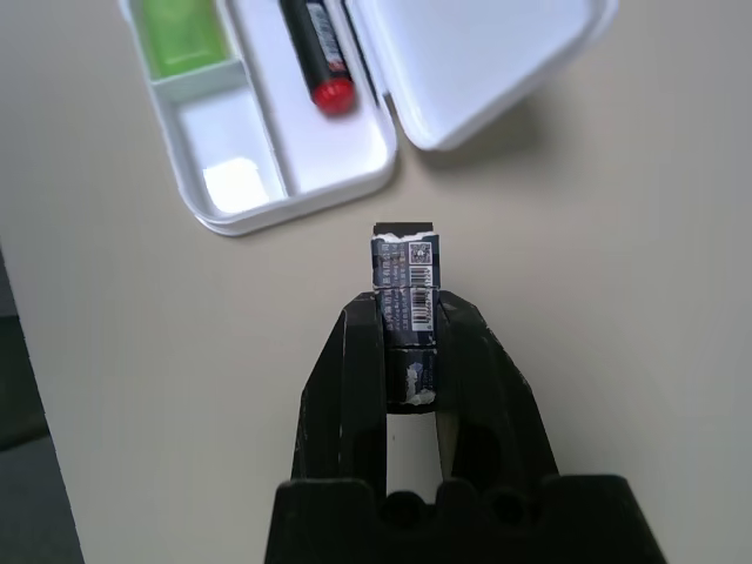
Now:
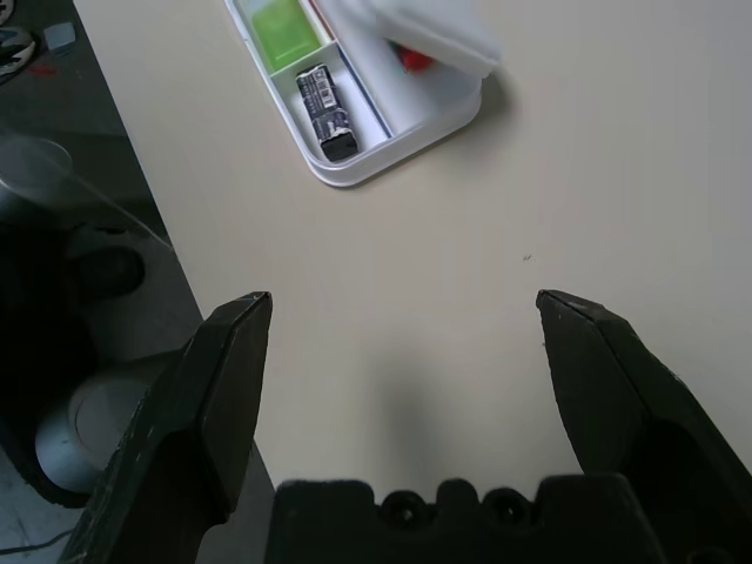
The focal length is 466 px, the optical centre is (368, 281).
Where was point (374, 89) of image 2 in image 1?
[280, 127]
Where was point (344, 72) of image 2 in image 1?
[250, 95]
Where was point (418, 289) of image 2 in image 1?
[291, 372]
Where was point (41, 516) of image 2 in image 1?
out of view
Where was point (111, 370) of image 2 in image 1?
out of view
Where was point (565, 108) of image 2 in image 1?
[480, 198]
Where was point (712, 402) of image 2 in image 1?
hidden
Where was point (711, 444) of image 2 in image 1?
on the gripper
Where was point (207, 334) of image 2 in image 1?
on the gripper
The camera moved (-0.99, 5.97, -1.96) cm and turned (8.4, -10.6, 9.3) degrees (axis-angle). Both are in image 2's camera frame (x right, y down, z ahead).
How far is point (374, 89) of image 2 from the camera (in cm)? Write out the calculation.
Match in image 1: (280, 127)
Lens distortion: small
Without the rotation = (280, 127) rotated by (-8.4, 10.6, -9.3) degrees = (352, 210)
Shift in y = 210 - 89 = 121 px
Pixels from centre = 210 - 281 = -71 px
Depth = (focal length * move down - pixels from centre * move ahead) / shift = (466 * 5.97 - (-71) * (-1.96)) / 121 = (2782.02 - 139.16) / 121 = 2642.86 / 121 = 21.8 cm
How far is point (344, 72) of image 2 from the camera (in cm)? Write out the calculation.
Match in image 1: (250, 95)
Lens distortion: small
Without the rotation = (250, 95) rotated by (-8.4, 10.6, -9.3) degrees = (321, 188)
Shift in y = 188 - 72 = 116 px
Pixels from centre = 188 - 281 = -93 px
Depth = (focal length * move down - pixels from centre * move ahead) / shift = (466 * 5.97 - (-93) * (-1.96)) / 116 = (2782.02 - 182.28) / 116 = 2599.74 / 116 = 22.4 cm
